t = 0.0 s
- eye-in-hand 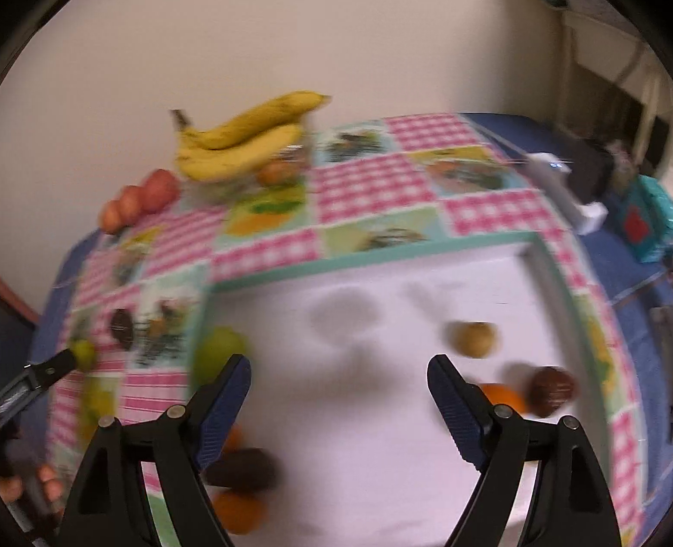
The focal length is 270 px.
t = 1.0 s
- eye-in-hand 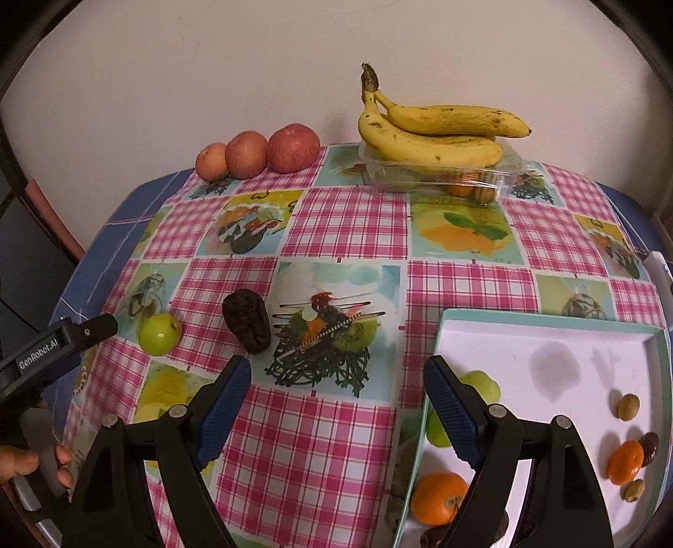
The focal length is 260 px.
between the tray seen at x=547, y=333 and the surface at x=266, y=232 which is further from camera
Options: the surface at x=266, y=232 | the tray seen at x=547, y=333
the surface at x=266, y=232
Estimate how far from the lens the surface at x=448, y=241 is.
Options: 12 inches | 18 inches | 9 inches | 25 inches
9 inches
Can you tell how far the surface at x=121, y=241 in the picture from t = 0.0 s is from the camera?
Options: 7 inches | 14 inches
14 inches
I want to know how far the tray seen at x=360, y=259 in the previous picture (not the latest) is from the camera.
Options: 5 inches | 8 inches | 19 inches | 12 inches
8 inches
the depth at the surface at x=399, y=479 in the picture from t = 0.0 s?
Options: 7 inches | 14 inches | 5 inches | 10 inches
5 inches
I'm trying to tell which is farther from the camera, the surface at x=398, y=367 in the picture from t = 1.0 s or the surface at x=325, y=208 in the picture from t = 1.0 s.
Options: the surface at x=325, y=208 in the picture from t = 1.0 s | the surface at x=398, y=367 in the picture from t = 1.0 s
the surface at x=325, y=208 in the picture from t = 1.0 s
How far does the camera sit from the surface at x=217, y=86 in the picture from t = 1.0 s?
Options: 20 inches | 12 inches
12 inches
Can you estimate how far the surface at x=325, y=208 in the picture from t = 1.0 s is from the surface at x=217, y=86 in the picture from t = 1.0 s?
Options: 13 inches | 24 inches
13 inches
